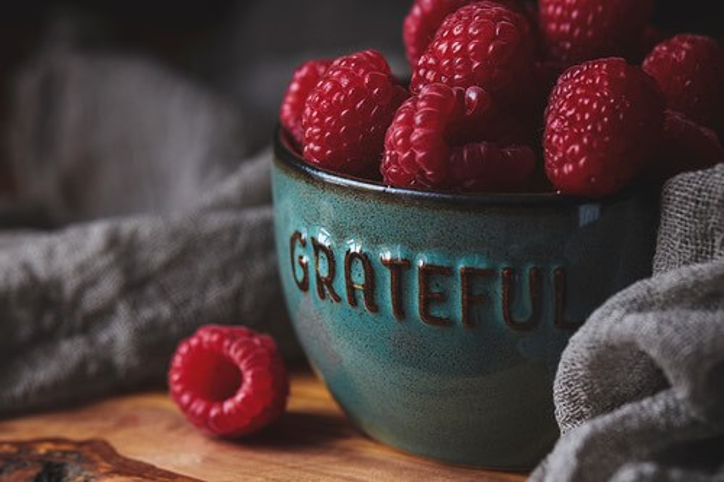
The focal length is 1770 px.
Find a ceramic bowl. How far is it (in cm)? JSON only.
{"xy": [449, 303], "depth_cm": 35.4}
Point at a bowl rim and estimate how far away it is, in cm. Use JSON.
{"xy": [416, 197], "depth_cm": 34.7}
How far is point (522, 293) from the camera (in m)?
0.350
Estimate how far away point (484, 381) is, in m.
0.360
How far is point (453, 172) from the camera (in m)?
0.346
